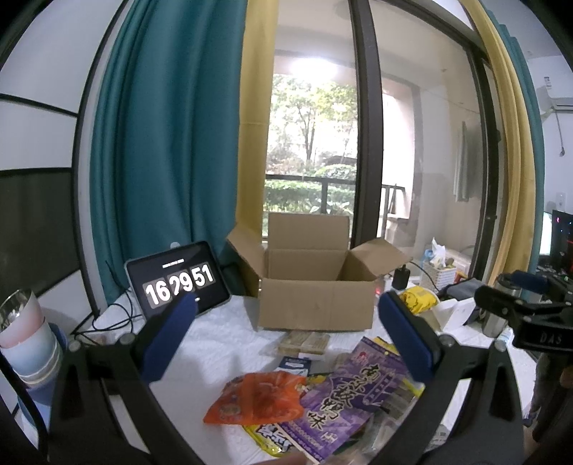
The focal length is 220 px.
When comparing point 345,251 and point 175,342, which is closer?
point 175,342

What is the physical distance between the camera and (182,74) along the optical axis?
404 mm

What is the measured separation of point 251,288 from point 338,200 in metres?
0.41

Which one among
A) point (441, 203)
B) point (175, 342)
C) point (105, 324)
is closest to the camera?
point (175, 342)

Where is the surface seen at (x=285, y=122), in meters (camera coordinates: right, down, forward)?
(0.005, -0.348, 0.643)

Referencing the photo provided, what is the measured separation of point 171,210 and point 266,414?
480mm

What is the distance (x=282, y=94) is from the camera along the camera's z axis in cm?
61.5

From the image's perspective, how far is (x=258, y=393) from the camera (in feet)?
0.74

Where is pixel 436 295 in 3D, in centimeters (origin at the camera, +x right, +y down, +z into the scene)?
(47.0, 19.8, 53.7)

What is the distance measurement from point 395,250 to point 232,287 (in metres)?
0.47

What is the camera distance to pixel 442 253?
0.60 metres

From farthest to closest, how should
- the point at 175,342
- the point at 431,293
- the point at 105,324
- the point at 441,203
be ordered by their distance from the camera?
the point at 441,203 → the point at 431,293 → the point at 105,324 → the point at 175,342

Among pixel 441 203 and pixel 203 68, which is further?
pixel 441 203

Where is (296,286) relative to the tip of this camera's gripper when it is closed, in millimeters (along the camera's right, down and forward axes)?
(27, 82, 320)

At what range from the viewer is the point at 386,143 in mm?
675

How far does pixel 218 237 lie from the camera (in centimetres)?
56.1

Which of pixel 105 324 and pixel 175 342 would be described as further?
pixel 105 324

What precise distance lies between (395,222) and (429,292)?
1.042 feet

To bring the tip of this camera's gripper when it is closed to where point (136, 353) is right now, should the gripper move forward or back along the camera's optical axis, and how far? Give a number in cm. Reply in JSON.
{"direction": "back", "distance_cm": 7.5}

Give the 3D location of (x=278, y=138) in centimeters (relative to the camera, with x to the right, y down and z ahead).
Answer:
(-1.8, -29.3, 65.5)

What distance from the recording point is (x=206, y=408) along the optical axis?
241 mm

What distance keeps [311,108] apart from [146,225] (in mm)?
609

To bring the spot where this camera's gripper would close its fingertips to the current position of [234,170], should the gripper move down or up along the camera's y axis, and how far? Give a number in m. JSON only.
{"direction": "up", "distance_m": 0.180}

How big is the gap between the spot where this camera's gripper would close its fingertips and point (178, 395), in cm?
31.5

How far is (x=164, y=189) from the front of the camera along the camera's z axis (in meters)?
0.47

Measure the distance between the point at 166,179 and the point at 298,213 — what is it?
15.64 inches

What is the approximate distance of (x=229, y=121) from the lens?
0.45 meters
